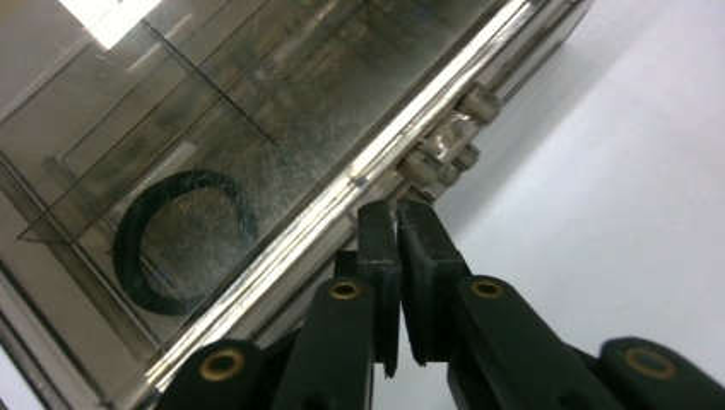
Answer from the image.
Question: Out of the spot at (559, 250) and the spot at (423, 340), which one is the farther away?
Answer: spot at (559, 250)

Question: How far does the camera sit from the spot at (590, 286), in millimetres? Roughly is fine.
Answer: 176

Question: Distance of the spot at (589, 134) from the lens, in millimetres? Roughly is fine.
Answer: 190

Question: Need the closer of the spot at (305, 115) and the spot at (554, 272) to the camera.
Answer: spot at (554, 272)

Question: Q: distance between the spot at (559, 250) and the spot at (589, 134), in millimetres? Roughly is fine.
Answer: 63

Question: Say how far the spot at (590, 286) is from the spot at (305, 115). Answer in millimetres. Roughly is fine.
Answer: 168

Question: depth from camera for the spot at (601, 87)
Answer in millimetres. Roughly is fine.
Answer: 194

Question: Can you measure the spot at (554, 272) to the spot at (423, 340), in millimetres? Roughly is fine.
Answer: 127

